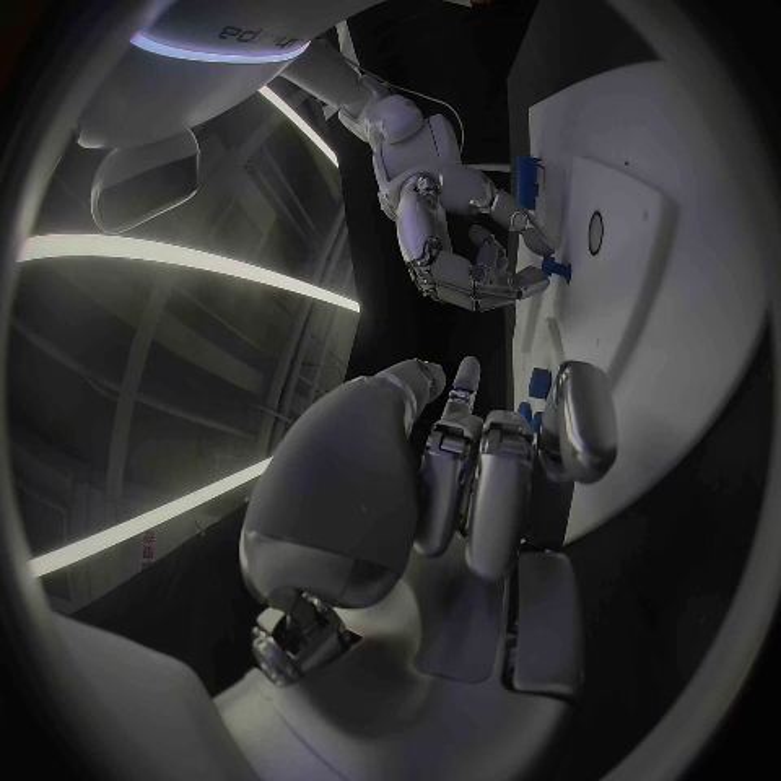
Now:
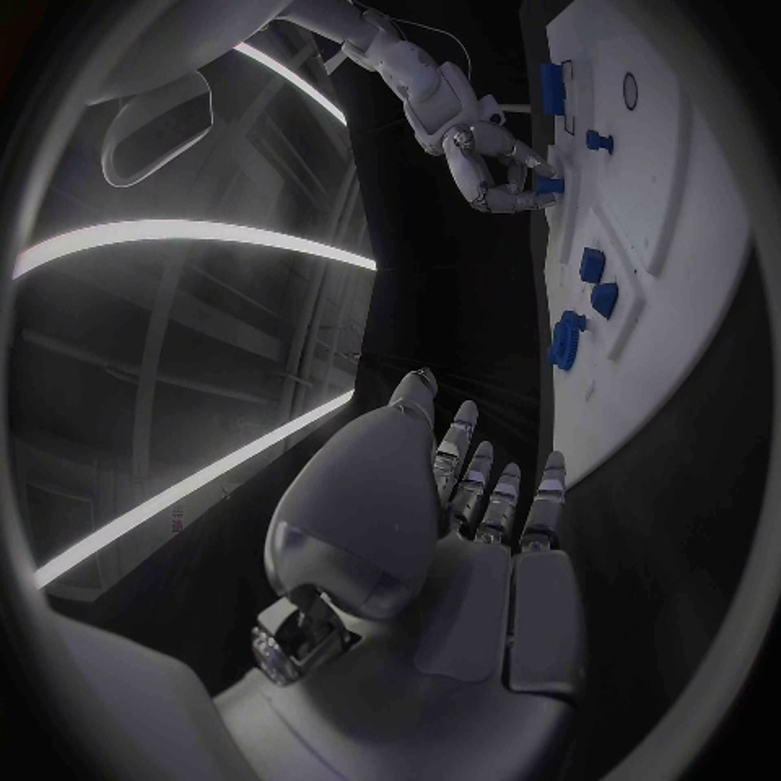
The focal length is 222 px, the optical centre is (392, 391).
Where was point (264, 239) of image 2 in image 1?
[252, 274]
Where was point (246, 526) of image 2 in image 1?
[220, 564]
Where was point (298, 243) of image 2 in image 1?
[285, 281]
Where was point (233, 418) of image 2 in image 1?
[211, 448]
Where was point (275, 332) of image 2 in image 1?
[258, 365]
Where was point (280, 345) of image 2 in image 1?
[262, 379]
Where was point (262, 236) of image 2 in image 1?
[250, 270]
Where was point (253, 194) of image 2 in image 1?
[245, 225]
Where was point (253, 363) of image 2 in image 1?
[233, 394]
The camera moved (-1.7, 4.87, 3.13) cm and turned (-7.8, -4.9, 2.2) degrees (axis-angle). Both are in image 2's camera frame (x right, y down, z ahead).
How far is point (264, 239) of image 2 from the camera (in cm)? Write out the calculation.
In image 1: (252, 274)
Lens distortion: too large to triangulate
Depth ≈ 136.0 cm
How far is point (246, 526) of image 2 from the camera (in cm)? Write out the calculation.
In image 1: (220, 564)
Lens distortion: too large to triangulate
Depth ≈ 73.6 cm
